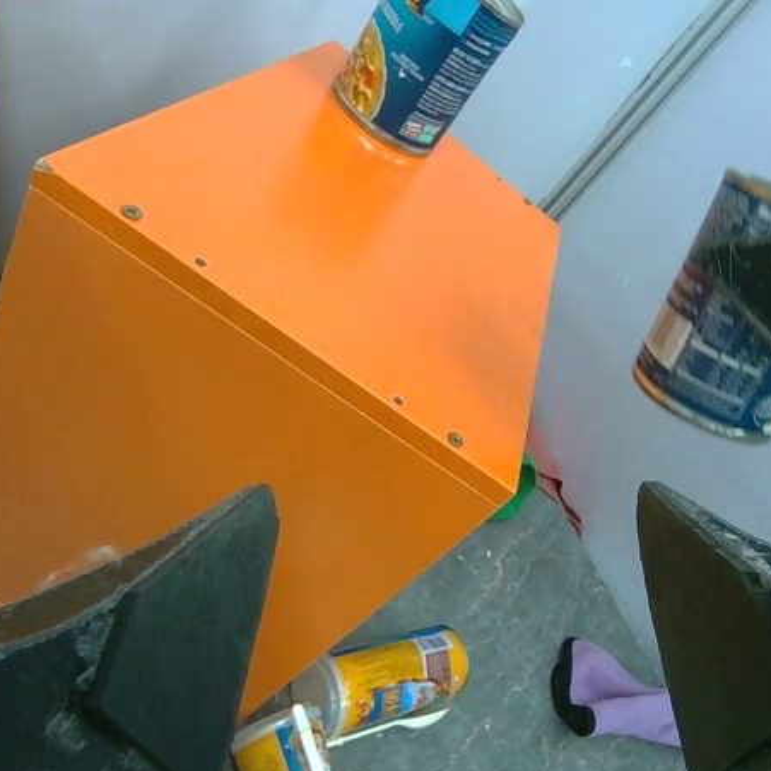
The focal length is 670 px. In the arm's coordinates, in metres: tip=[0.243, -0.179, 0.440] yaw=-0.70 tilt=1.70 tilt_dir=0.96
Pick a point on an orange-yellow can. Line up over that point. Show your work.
Orange-yellow can: at (371, 684)
Going straight down, the gripper lands at: (287, 652)
Gap right in the image ≈ 0.176 m
Gap up in the image ≈ 0.153 m (as if seen from straight overhead; perspective puts the point's pixel below the landing spot)
Image right, in the arm's axes = (cos(yaw), sin(yaw)) = (cos(-0.70), sin(-0.70)) = (0.765, -0.644)
Image up, in the arm's axes = (-sin(yaw), cos(yaw)) = (0.644, 0.765)
Move = gap right · image right + gap up · image up = 0.176 · (0.765, -0.644) + 0.153 · (0.644, 0.765) = (0.233, 0.004) m
Target = tip + move = (0.243, -0.179) + (0.233, 0.004) = (0.476, -0.175) m
Distance to move = √(0.233² + 0.004²) = 0.233 m
Lined up before the move (within 0.02 m)? 0.233 ≥ 0.02, so no
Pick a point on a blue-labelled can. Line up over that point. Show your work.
Blue-labelled can: at (424, 52)
Going straight down, the gripper lands at: (287, 652)
Gap right in the image ≈ -0.019 m (as if seen from straight overhead; perspective puts the point's pixel right of the landing spot)
Gap up in the image ≈ 0.366 m
Image right, in the arm's axes = (cos(yaw), sin(yaw)) = (cos(-0.70), sin(-0.70)) = (0.765, -0.644)
Image up, in the arm's axes = (-sin(yaw), cos(yaw)) = (0.644, 0.765)
Move = gap right · image right + gap up · image up = -0.019 · (0.765, -0.644) + 0.366 · (0.644, 0.765) = (0.221, 0.292) m
Target = tip + move = (0.243, -0.179) + (0.221, 0.292) = (0.464, 0.113) m
Distance to move = √(0.221² + 0.292²) = 0.366 m
Lined up before the move (within 0.02 m)? 0.366 ≥ 0.02, so no
